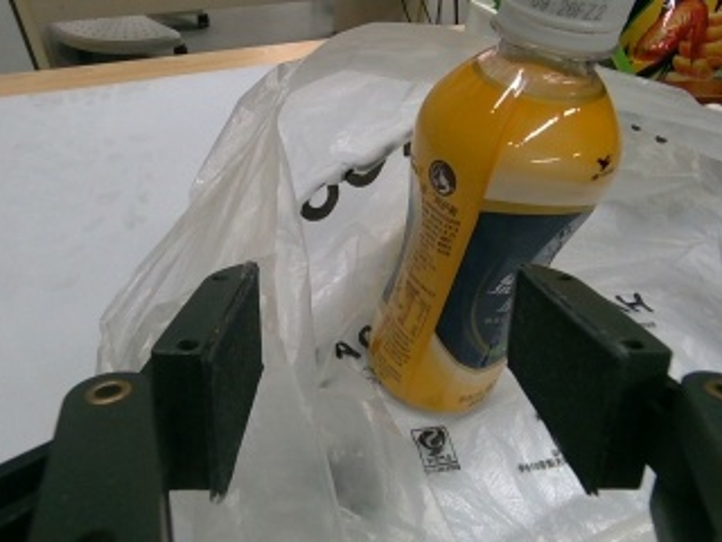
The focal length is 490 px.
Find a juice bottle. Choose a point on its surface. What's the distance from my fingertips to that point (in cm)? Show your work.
Where the fingertips would meet: pixel (378, 303), depth ~ 11.4 cm
Juice bottle: pixel (517, 125), depth ~ 12.7 cm
Forward = object depth - fingertip depth = 12.7 - 11.4 = 1.3 cm
Right of the fingertips ~ 3.7 cm
Down from the fingertips ~ -4.5 cm
Total distance = sqrt(forward**2 + right**2 + down**2) = sqrt(1.3**2 + 3.7**2 + (-4.5)**2) = 6.0 cm
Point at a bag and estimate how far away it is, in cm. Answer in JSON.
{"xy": [362, 468], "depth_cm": 18.9}
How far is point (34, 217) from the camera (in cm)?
28.2
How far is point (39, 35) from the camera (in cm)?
121.4
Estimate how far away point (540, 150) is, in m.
0.127
